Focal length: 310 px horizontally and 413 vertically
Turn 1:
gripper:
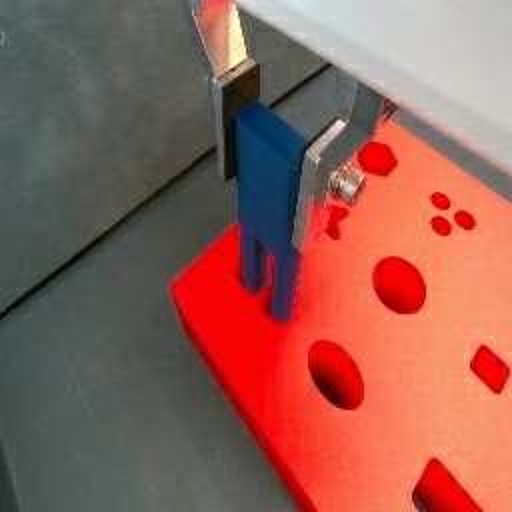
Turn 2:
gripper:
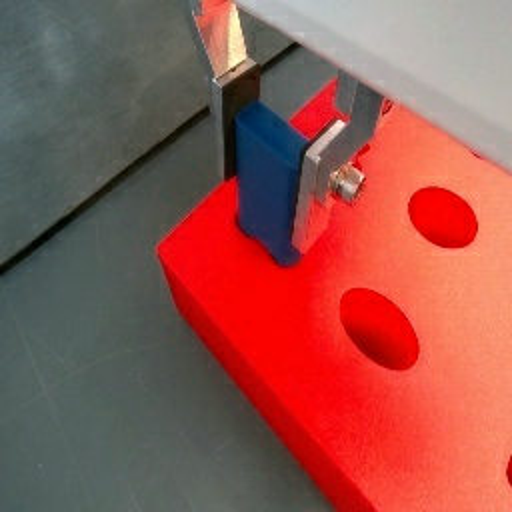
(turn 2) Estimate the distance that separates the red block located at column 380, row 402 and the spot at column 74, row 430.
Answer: roughly 160 millimeters
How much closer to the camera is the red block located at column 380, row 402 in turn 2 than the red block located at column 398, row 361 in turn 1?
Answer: 65 millimeters
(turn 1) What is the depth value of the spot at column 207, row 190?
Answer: roughly 322 millimeters
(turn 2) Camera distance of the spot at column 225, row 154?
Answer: roughly 143 millimeters
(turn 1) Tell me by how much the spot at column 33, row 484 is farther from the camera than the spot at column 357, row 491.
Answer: roughly 49 millimeters
